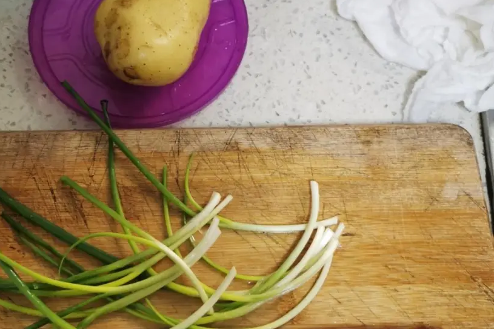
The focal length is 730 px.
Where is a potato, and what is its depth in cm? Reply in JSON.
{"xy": [155, 15], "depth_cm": 48.6}
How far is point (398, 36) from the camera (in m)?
0.578
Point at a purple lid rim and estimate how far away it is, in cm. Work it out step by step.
Pixel: (119, 119)
Edges: (30, 16), (241, 59)
Apparent size = √((241 − 30)² + (59 − 16)²) = 215 px
True size ≈ 16.2 cm
Distance = focal length × true size ÷ apparent size = 730 × 16.2 ÷ 215 = 55.0 cm
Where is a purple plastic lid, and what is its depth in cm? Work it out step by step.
Pixel: (85, 54)
Edges: (30, 16), (237, 66)
Apparent size = √((237 − 30)² + (66 − 16)²) = 213 px
True size ≈ 16.0 cm
Distance = focal length × true size ÷ apparent size = 730 × 16.0 ÷ 213 = 54.8 cm
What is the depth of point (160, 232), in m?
0.500
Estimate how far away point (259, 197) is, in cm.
50.8
